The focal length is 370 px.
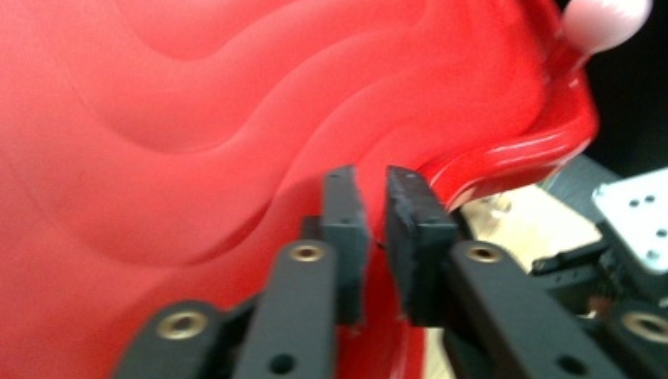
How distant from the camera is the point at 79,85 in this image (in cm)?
8.5

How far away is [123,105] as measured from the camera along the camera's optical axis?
0.09 metres

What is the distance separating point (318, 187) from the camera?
0.11 meters

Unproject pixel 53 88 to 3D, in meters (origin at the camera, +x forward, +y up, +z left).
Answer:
(0.082, 0.023, 0.064)

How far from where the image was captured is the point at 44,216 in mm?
78

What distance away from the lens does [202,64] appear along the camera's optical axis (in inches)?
4.02

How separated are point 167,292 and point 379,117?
0.289 ft

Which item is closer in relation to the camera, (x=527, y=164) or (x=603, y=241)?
(x=527, y=164)

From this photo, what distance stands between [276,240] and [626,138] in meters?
1.40

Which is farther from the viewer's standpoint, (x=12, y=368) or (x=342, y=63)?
(x=342, y=63)

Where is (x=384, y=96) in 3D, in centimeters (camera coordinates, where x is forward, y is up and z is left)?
(13.5, 3.4, -1.9)

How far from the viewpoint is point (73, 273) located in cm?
8.0

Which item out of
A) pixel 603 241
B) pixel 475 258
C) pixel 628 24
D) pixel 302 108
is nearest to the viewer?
pixel 475 258

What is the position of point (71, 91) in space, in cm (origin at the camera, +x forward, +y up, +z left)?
(8.4, 2.3, 6.1)

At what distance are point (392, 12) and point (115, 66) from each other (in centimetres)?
10.3

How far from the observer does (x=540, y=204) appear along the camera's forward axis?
1.797 feet

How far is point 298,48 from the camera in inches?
4.72

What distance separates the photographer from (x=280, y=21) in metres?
0.12

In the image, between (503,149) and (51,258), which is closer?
(51,258)

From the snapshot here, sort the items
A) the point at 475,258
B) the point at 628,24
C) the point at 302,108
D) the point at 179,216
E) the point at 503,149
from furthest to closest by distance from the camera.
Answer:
1. the point at 628,24
2. the point at 503,149
3. the point at 302,108
4. the point at 179,216
5. the point at 475,258

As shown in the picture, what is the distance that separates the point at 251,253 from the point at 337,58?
0.07 meters

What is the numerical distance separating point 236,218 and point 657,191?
22.6 centimetres
